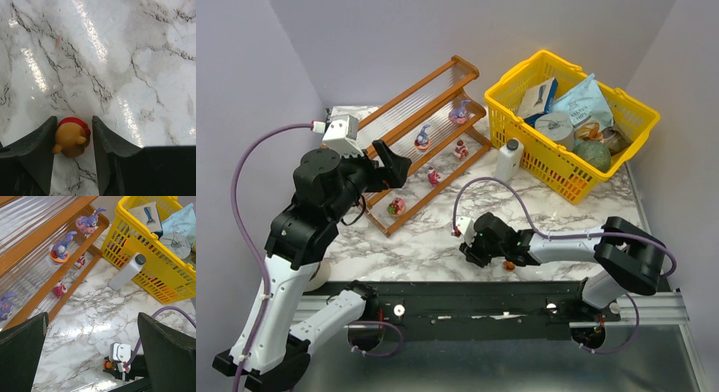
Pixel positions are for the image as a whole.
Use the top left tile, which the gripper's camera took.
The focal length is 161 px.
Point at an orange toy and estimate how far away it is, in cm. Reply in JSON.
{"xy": [69, 141], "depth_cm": 11.1}
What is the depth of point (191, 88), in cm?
14.6
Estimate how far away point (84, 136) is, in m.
0.122
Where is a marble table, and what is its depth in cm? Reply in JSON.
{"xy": [145, 61], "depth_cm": 14.6}
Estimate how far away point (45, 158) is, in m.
0.099
